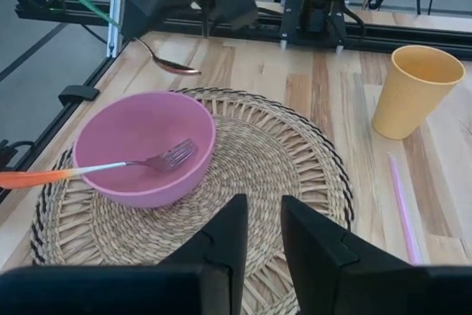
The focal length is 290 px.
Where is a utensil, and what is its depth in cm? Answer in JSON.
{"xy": [167, 161], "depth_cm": 34.9}
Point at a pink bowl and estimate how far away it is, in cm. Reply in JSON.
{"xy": [145, 123], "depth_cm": 35.6}
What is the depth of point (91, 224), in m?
0.315
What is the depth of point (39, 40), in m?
2.208
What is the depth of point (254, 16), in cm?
29.1
